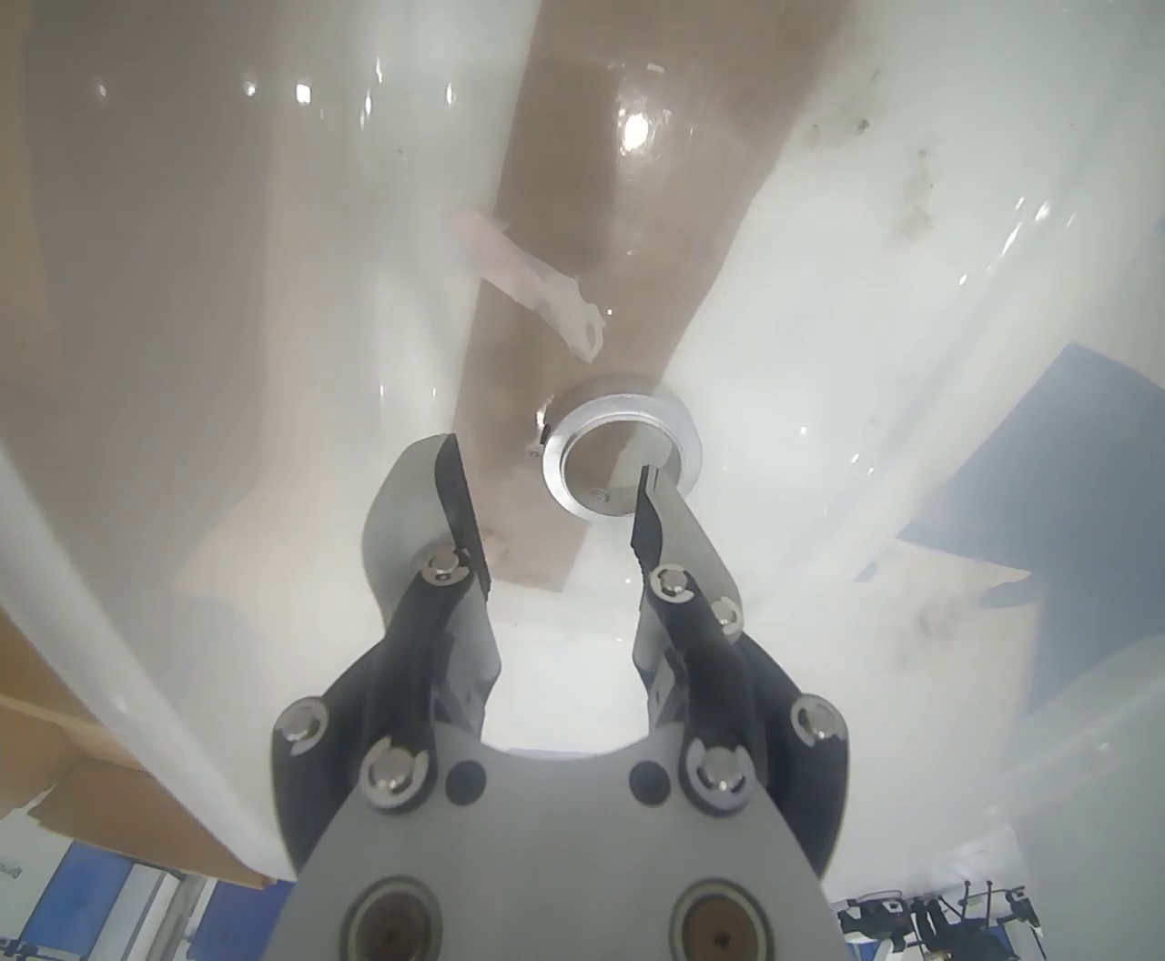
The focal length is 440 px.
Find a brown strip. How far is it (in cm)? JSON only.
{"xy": [644, 225], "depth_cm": 10.9}
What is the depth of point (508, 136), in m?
0.099
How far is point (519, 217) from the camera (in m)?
0.109
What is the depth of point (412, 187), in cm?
10.6
